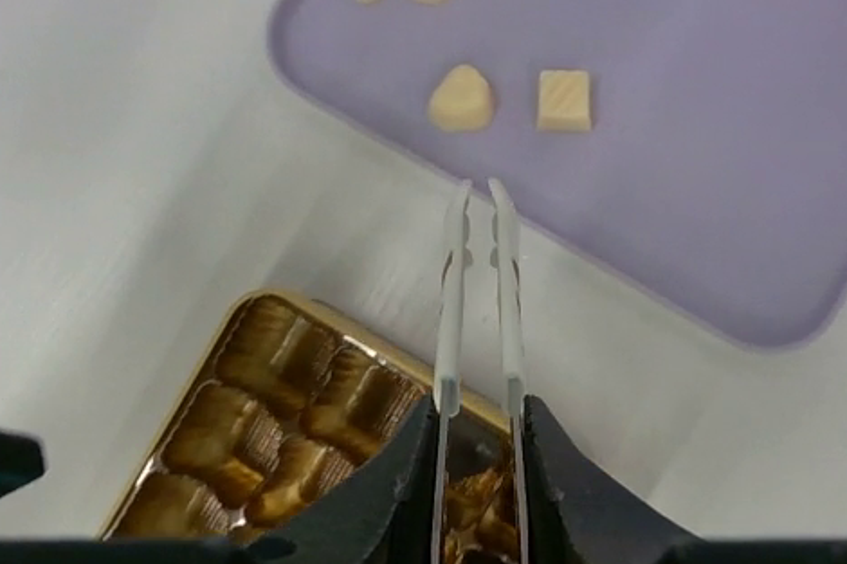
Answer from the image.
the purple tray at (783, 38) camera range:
34.1 centimetres
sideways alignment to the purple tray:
Right 14.7 centimetres
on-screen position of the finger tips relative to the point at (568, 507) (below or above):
Above
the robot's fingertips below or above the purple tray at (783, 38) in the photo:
Below
